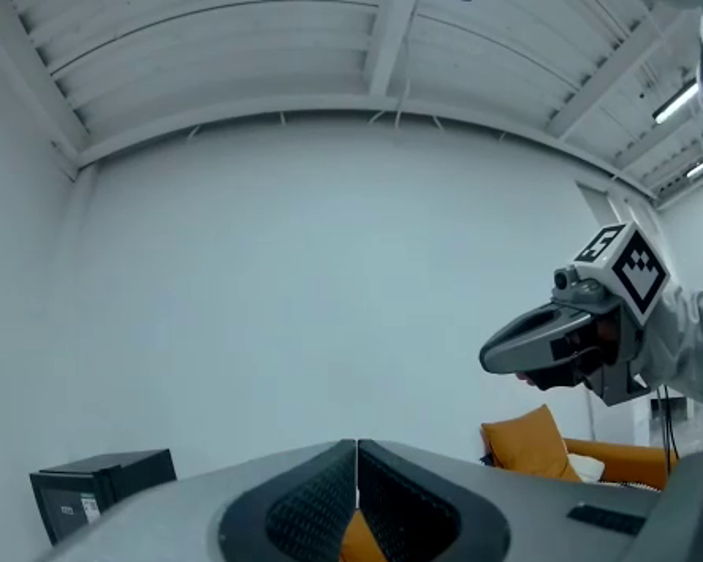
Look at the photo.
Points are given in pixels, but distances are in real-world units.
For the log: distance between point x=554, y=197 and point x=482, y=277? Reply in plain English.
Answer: It comes to 126.9 cm.
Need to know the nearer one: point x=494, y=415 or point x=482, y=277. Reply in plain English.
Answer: Looks like point x=494, y=415.
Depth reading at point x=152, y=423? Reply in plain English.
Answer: Approximately 66.7 cm.
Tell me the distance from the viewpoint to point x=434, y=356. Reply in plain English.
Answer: About 94.9 cm.
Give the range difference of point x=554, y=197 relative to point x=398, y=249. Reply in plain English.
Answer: 46.7 cm farther.
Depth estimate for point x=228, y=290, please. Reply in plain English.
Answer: 93.2 cm.
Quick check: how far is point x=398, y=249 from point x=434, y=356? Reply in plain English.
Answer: 52.0 cm
